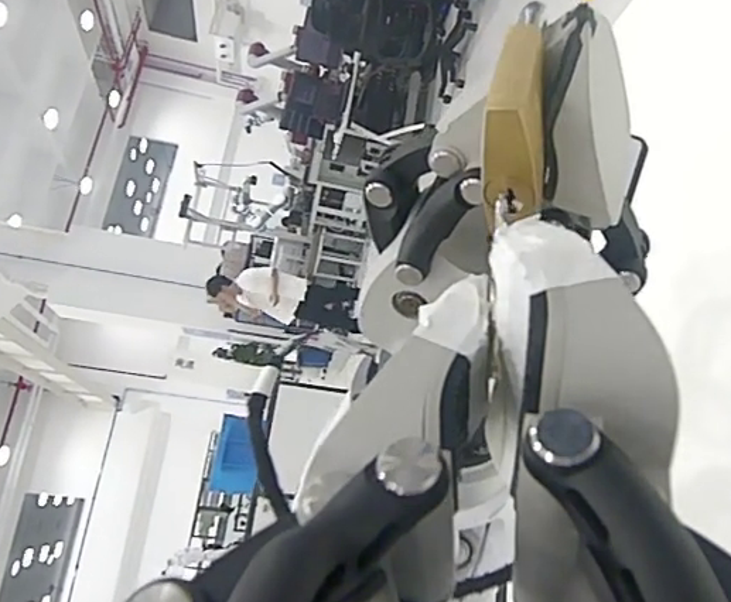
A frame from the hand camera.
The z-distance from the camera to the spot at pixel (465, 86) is 4.34 metres.
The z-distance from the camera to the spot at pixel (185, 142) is 6.70 metres.
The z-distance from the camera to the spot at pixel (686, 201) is 0.42 metres.
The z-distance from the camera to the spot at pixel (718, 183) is 0.39 metres.
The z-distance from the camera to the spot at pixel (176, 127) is 6.71 metres.
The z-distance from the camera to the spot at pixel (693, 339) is 0.39 metres.
